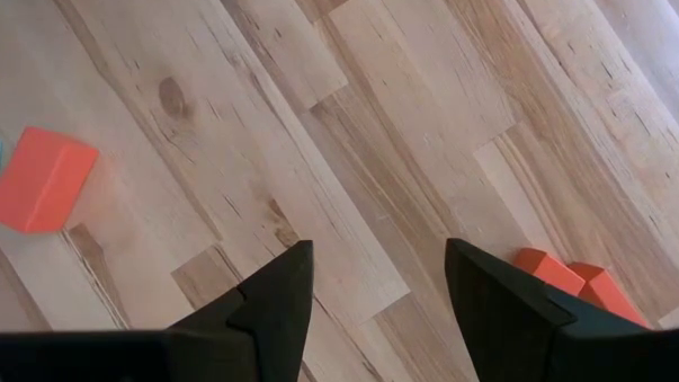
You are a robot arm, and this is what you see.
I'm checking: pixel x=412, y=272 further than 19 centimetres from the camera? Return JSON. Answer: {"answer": true}
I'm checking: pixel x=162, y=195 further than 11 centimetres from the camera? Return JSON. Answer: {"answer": true}
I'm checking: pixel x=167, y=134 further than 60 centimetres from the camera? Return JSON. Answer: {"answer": false}
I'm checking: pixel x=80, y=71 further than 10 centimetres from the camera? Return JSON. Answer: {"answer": true}
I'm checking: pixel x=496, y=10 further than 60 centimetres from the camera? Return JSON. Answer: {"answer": false}
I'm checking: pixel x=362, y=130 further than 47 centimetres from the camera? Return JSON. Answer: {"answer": false}
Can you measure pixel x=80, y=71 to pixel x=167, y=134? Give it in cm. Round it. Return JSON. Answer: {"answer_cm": 8}
